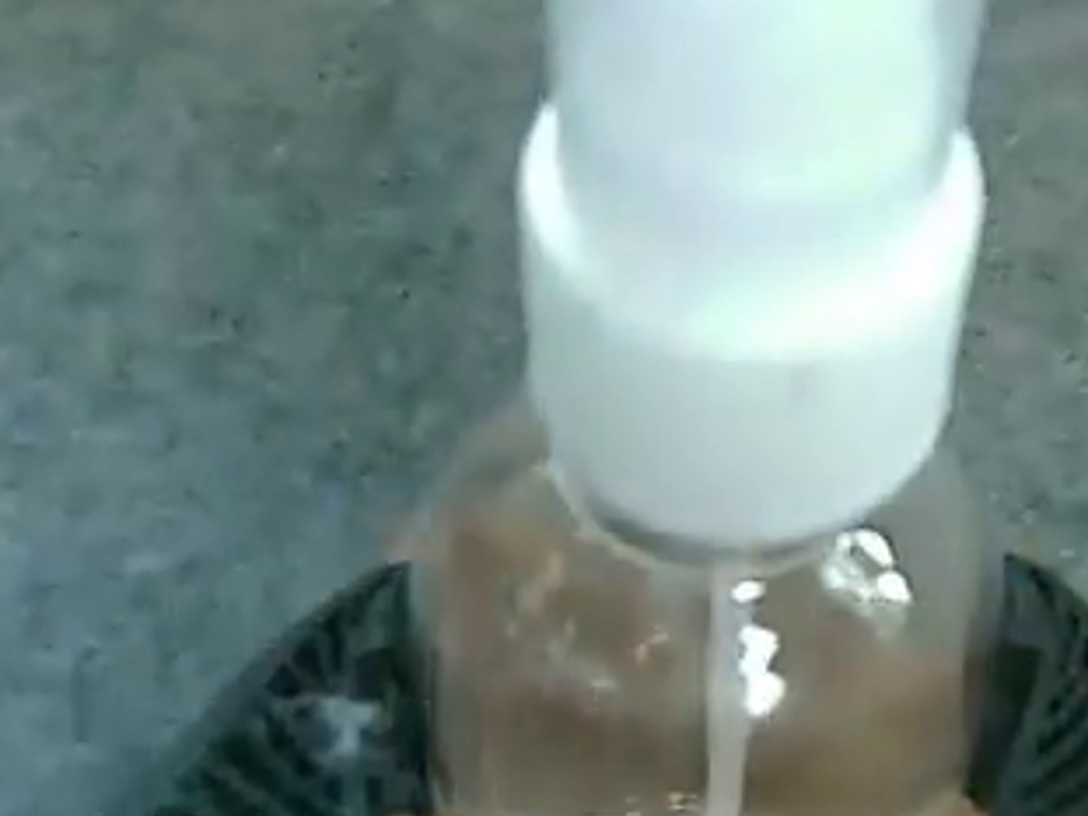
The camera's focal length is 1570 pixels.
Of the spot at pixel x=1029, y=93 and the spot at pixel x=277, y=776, the spot at pixel x=277, y=776 is higher.
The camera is 18.8 centimeters above the table.
